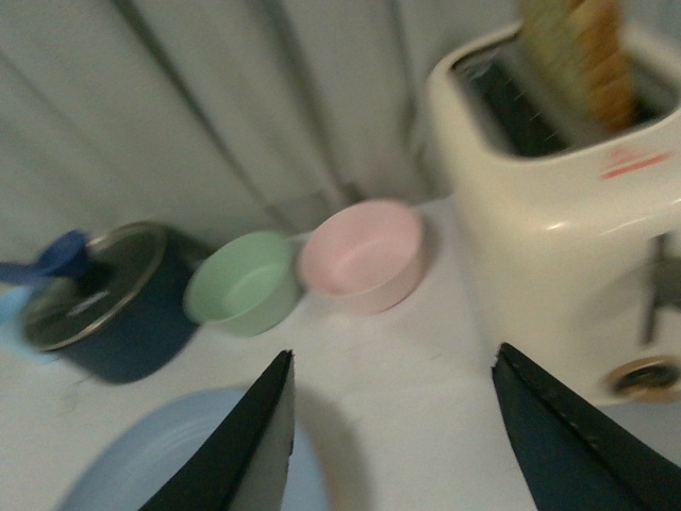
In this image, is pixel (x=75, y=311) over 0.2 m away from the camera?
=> yes
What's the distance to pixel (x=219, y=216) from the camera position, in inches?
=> approx. 18.5 in
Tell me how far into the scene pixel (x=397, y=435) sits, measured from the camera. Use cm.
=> approx. 29.0 cm
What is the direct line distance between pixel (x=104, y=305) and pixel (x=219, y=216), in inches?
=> approx. 5.8 in
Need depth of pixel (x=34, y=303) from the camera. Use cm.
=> approx. 41.9 cm
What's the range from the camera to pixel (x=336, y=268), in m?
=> approx. 0.417 m
